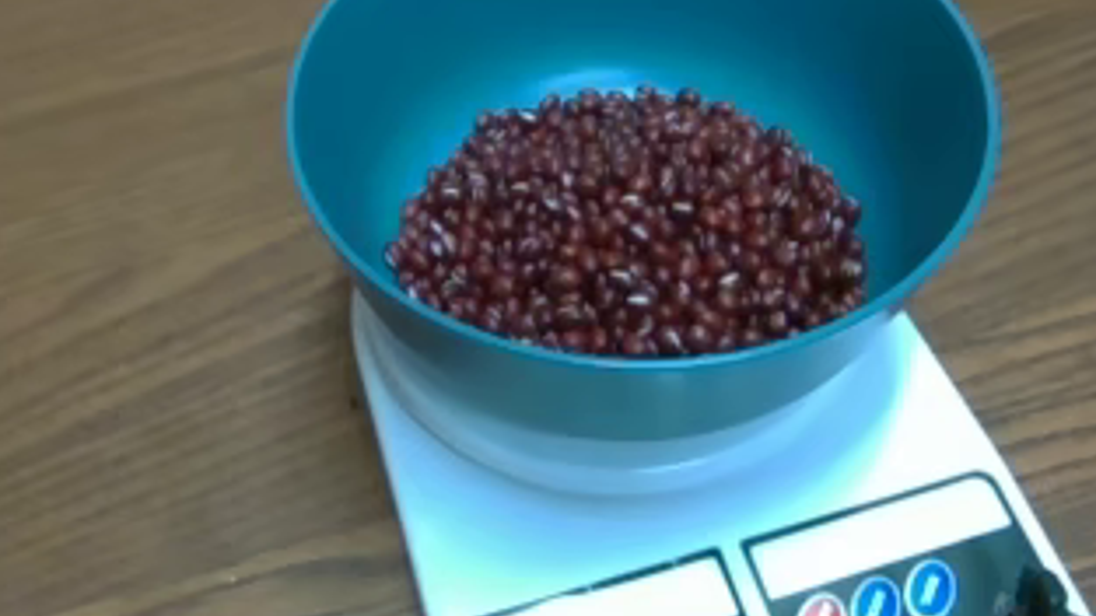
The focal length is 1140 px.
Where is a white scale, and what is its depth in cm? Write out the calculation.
Pixel: (709, 600)
Endpoints: (426, 608), (998, 459)
Apparent span = sqrt((998 - 426)**2 + (608 - 459)**2) = 591 px
True span ~ 15.2 cm
Distance = focal length * true span / apparent span = 1140 * 15.2 / 591 = 29.3 cm
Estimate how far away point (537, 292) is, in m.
0.298
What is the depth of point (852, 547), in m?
0.282
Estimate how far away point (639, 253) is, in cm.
29.8
